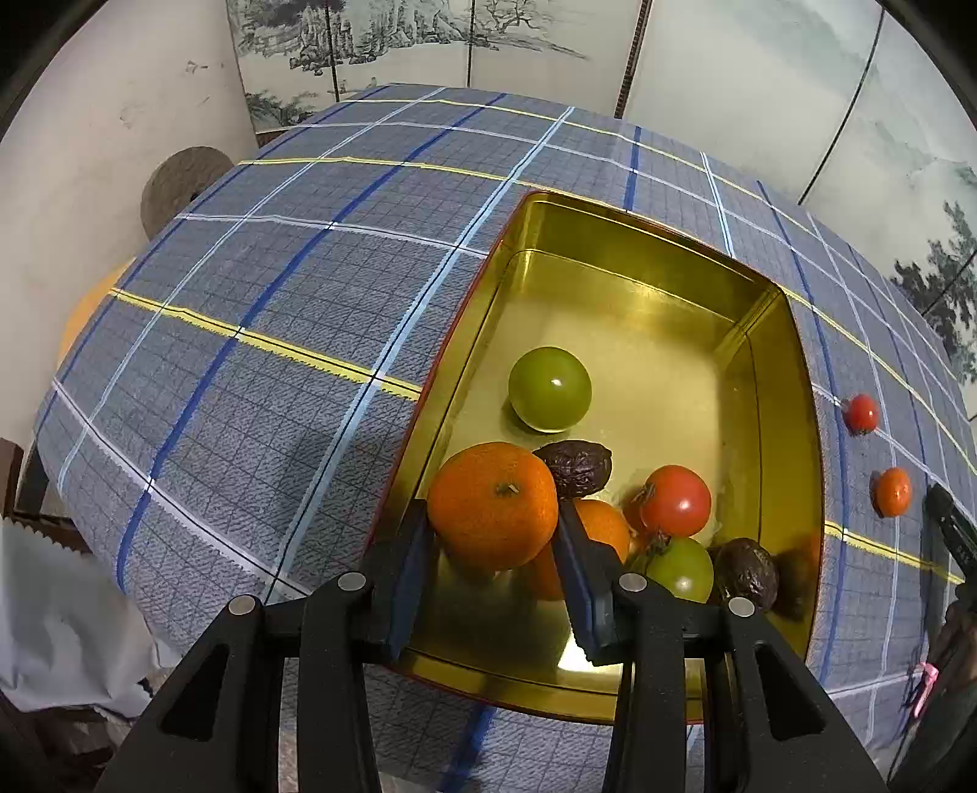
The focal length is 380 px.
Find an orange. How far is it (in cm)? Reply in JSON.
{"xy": [493, 494], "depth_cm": 9.9}
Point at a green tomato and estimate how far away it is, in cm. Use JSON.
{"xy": [548, 381], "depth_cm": 14.9}
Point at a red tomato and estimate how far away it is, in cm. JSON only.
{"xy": [676, 502], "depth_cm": 13.4}
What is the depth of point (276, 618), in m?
0.07
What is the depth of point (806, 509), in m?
0.12
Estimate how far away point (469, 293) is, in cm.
14.5
